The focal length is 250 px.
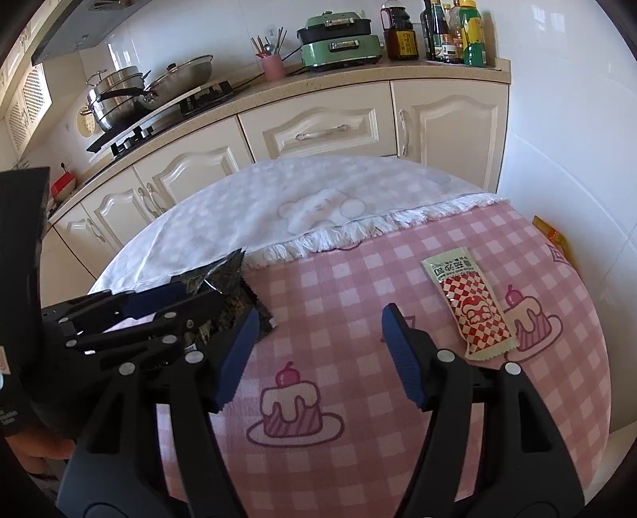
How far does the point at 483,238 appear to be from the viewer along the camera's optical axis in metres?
0.167

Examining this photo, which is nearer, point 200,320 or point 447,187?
point 200,320

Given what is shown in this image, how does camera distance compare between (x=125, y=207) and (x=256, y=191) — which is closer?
(x=256, y=191)

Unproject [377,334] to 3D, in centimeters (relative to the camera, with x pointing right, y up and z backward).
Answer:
(3.5, -5.3, -13.8)

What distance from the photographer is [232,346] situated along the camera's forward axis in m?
0.086

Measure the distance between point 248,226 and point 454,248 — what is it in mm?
192

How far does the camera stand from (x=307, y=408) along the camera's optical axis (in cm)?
11.4

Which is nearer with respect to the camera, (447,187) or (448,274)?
(448,274)

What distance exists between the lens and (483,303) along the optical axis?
0.129 m

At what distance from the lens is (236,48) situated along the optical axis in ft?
2.611

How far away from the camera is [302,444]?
9.9 centimetres

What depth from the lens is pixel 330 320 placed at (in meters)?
0.153

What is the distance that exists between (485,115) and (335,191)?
681mm

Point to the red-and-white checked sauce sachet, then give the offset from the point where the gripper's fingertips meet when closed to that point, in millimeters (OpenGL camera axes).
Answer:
(470, 307), offset (92, -2, 0)

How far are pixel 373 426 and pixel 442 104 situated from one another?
0.736 metres

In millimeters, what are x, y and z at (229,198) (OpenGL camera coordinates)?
(-117, 62, -301)

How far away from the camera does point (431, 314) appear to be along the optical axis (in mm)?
138

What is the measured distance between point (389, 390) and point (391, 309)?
0.157 ft
